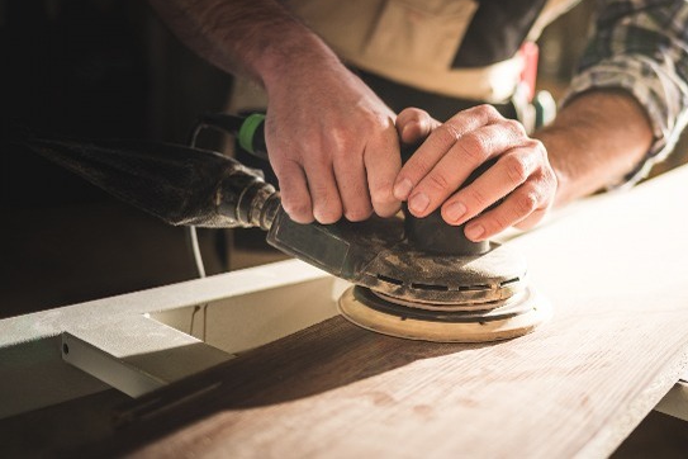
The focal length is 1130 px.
Out of the point at <653, 109> and the orbital sander, closest to the camera is the orbital sander.
The depth at the sandpaper disc is 80.4 centimeters.
For the point at <494, 316> versus the point at <658, 57>, closer to the camera is the point at <494, 316>.
Relative to the camera, the point at <441, 285> sits at a depth of 81.2 centimeters.
